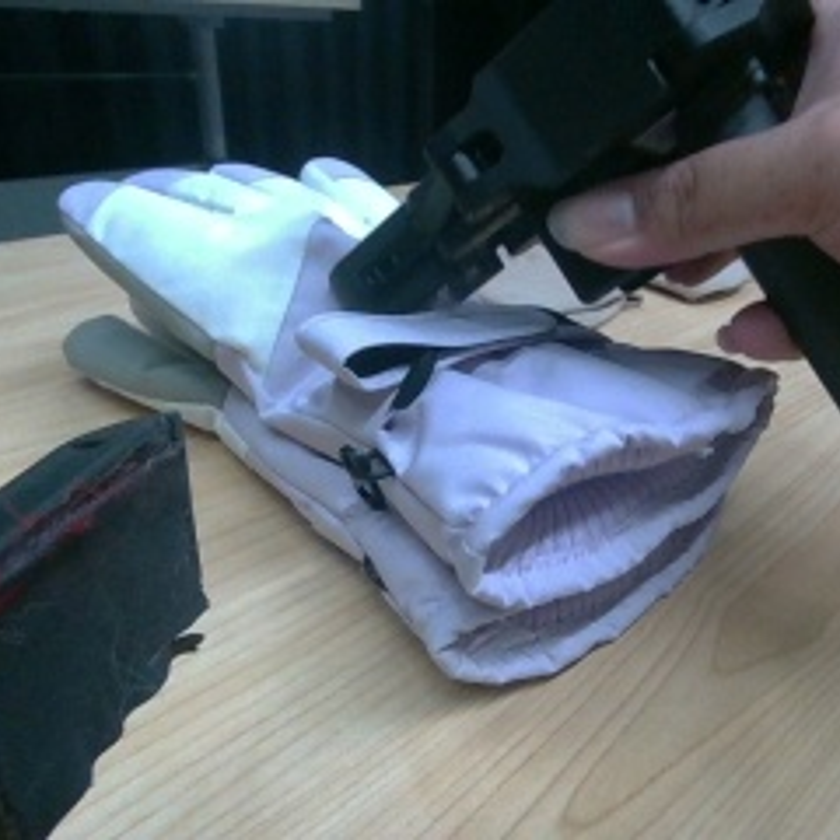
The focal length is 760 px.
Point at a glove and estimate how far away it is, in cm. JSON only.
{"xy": [509, 453], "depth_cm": 16.2}
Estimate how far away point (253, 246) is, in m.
0.234
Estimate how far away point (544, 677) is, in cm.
18.2
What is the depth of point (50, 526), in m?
0.065
